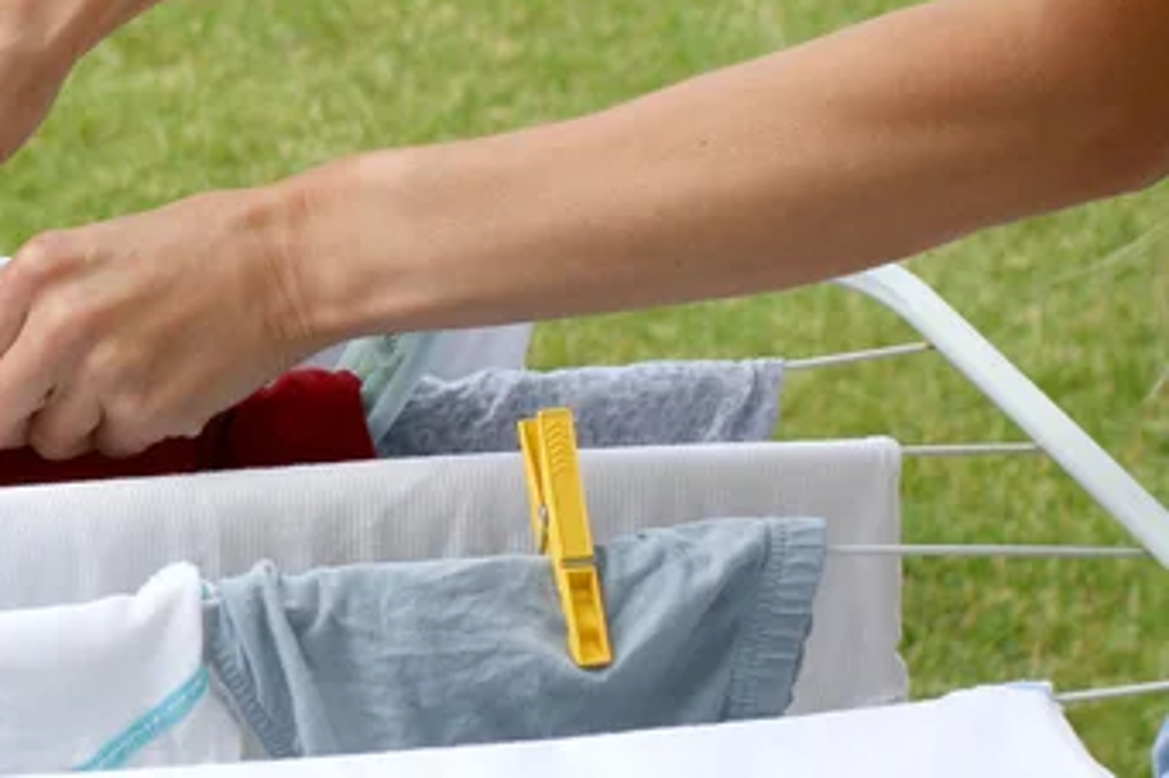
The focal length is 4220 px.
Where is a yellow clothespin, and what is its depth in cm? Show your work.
Pixel: (563, 529)
Endpoints: (543, 409), (594, 666)
Size in pixels = √((594 − 543)² + (666 − 409)²) = 262 px
Actual size ≈ 7.5 cm
Distance = focal length × actual size ÷ size in pixels = 4220 × 7.5 ÷ 262 = 120.8 cm
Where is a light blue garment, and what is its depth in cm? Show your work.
Pixel: (515, 642)
Endpoints: (214, 670), (810, 615)
Size in pixels = √((810 − 214)² + (670 − 615)²) = 599 px
Actual size ≈ 17.0 cm
Distance = focal length × actual size ÷ size in pixels = 4220 × 17.0 ÷ 599 = 119.8 cm
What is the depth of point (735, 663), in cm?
123.0
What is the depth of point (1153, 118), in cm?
109.2
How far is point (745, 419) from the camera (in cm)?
138.1
